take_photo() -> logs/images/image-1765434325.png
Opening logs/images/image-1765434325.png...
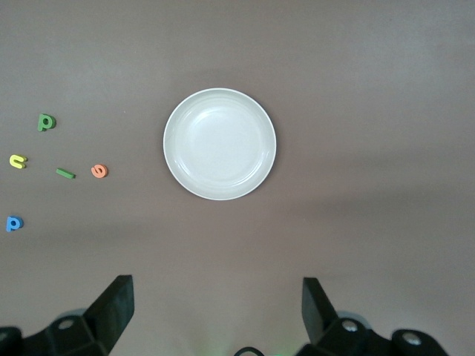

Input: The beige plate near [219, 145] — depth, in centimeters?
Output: 52.1 centimeters.
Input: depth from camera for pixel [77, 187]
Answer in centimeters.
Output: 55.1 centimeters.
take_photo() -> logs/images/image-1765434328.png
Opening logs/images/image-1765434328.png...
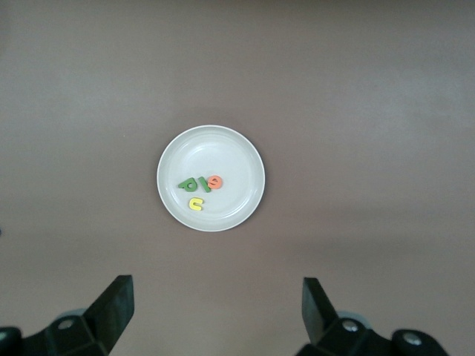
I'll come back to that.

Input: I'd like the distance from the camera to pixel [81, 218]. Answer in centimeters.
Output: 55.7 centimeters.
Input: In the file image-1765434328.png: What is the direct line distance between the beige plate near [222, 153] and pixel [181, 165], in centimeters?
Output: 8.0 centimeters.
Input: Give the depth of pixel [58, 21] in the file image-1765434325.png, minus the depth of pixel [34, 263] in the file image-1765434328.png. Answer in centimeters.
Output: -8.8 centimeters.
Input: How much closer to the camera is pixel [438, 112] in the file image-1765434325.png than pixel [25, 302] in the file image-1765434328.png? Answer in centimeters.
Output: 7.6 centimeters.
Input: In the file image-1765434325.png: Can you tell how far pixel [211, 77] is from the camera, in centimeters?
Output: 49.6 centimeters.
